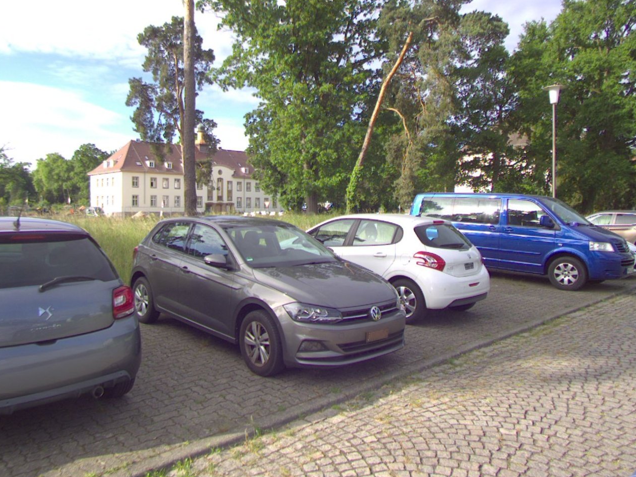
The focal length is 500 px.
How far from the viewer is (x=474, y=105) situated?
5499 centimetres

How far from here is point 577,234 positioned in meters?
10.7

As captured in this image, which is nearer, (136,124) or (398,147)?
(398,147)

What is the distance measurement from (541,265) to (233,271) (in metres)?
8.13

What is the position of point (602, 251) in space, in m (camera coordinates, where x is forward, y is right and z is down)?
(10.44, 5.51, 0.21)

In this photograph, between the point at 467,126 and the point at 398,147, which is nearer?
the point at 398,147

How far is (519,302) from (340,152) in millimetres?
36643

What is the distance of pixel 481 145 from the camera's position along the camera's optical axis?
5153 cm

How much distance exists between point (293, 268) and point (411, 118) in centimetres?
4262

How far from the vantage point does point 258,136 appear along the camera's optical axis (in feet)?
223

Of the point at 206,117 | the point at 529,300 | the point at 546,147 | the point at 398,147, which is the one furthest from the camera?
the point at 206,117

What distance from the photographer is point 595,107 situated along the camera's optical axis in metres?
52.1

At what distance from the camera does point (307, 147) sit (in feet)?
143

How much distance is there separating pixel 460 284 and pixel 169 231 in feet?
13.1

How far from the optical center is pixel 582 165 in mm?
47855

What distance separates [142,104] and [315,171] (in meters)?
20.9

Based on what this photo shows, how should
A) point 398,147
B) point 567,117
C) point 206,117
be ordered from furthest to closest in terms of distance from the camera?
point 567,117 → point 206,117 → point 398,147

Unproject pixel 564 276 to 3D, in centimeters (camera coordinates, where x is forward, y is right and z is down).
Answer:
(1083, 497, 73)

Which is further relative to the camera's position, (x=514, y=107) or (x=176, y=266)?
(x=514, y=107)

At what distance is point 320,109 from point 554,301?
121 feet

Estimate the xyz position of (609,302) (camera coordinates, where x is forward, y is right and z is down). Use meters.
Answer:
(9.32, 4.99, 1.05)

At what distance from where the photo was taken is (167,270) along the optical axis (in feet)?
20.0

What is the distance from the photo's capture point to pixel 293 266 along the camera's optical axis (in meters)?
5.22
